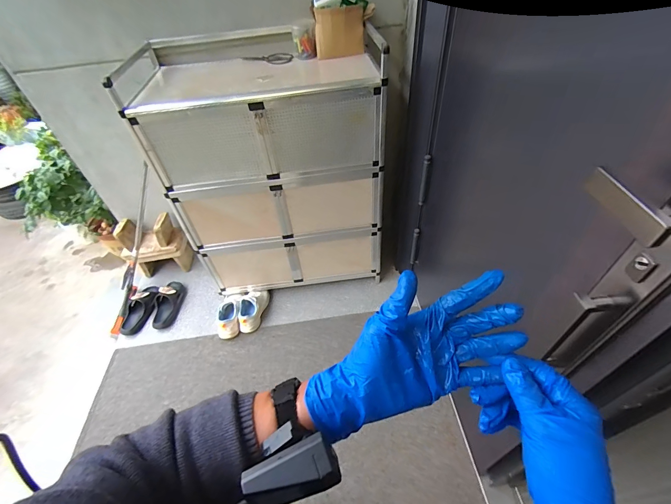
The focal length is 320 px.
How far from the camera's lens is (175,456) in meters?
0.25

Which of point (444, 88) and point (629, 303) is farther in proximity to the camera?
point (444, 88)

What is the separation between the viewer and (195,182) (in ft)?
3.84

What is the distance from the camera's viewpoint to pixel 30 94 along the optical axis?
1.28m

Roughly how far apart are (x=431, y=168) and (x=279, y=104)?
55.1 centimetres

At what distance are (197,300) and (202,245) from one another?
438 millimetres

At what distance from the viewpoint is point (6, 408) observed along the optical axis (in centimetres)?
153.5

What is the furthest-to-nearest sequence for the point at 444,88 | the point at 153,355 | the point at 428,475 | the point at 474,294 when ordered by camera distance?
1. the point at 153,355
2. the point at 428,475
3. the point at 444,88
4. the point at 474,294

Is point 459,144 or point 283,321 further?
point 283,321

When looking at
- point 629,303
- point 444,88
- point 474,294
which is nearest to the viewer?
point 474,294

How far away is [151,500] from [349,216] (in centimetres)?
118.7

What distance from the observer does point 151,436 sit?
0.26 meters

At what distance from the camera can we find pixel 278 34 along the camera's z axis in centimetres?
122.6

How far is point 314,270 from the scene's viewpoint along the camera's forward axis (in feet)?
5.13

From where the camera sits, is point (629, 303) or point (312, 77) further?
point (312, 77)

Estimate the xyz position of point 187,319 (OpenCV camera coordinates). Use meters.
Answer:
(-0.745, 0.338, 1.629)

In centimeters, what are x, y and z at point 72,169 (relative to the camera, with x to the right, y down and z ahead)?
(-141.4, -44.3, 173.7)

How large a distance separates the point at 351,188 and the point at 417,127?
0.32 metres

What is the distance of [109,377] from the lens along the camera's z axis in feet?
4.41

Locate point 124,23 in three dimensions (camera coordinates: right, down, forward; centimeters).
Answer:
(-72.4, -78.2, 110.9)

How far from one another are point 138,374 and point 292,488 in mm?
1478

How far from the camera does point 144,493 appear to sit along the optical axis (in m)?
0.23

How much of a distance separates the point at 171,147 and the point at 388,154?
941 mm
